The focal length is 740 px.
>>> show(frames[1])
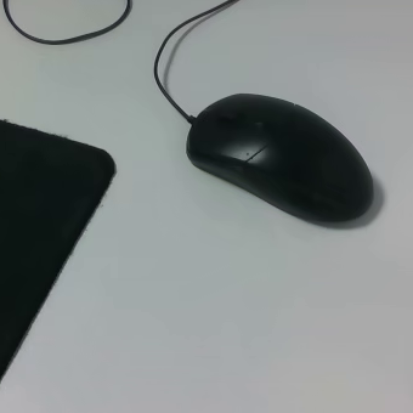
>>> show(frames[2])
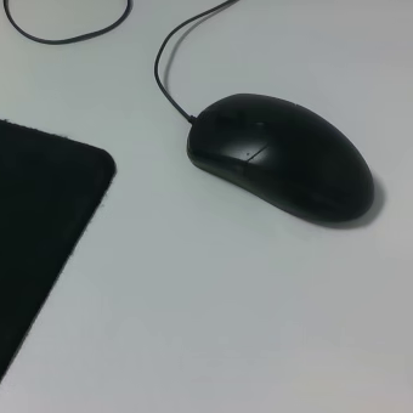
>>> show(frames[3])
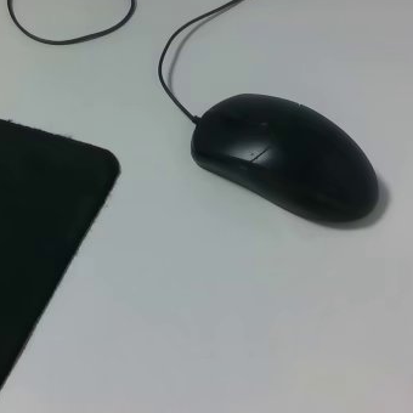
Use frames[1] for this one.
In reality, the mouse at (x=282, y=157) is 2.3 in wide.
